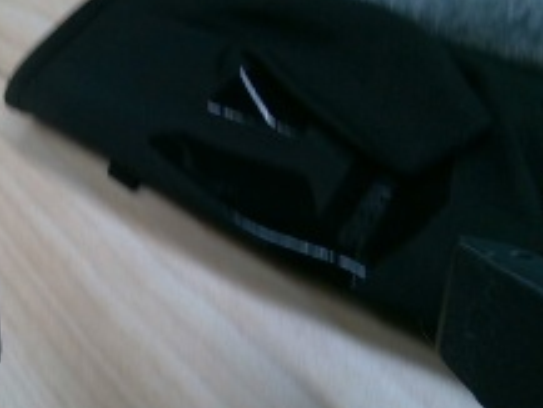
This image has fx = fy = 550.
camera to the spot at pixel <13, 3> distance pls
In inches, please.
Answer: It's about 7.5 inches away.
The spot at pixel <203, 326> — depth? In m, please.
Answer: Depth: 0.137 metres.
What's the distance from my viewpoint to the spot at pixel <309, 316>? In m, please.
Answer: 0.142 metres or so.
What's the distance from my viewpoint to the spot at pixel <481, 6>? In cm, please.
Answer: Its depth is about 18.3 centimetres.
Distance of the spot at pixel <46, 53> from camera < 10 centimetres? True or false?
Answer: False.
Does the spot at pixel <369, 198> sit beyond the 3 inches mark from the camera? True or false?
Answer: True.
